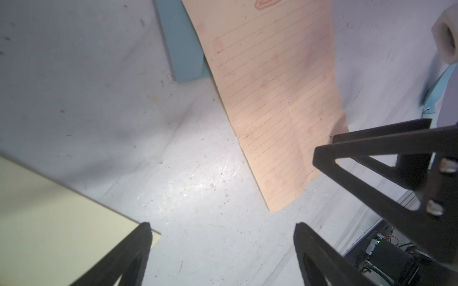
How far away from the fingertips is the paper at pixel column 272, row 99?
~118 mm.
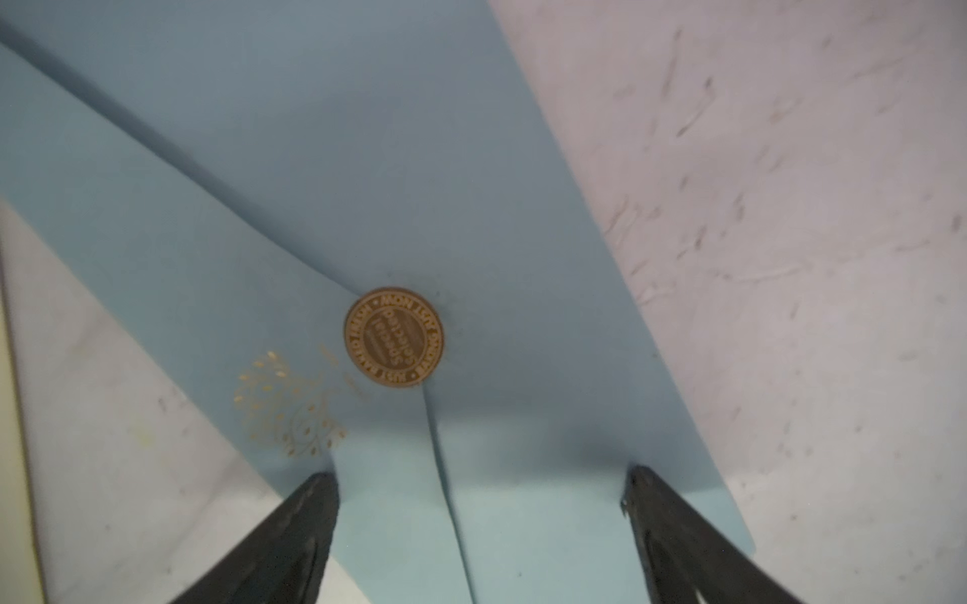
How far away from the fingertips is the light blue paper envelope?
~71 mm.
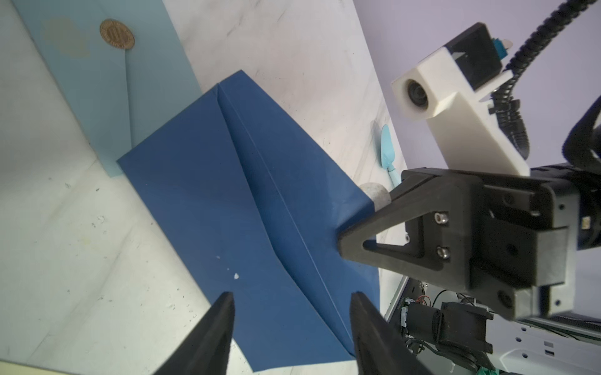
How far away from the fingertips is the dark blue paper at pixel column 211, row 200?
~92 mm.
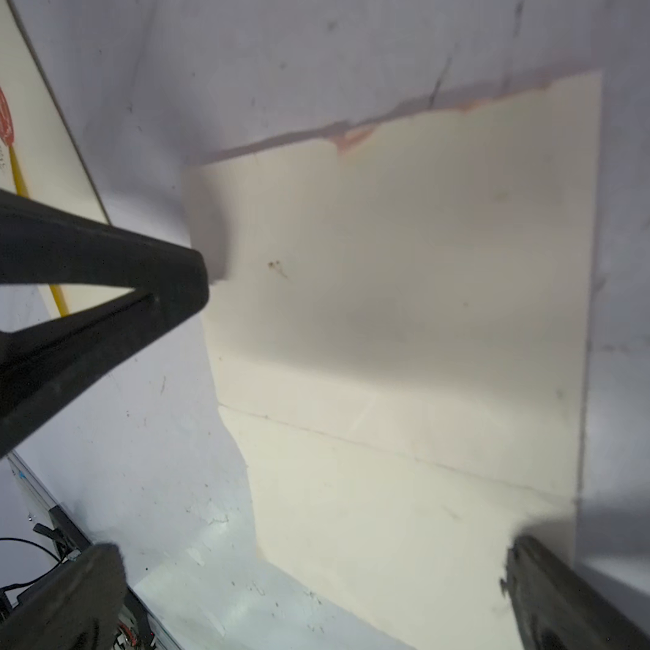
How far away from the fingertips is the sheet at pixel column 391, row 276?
~64 mm.
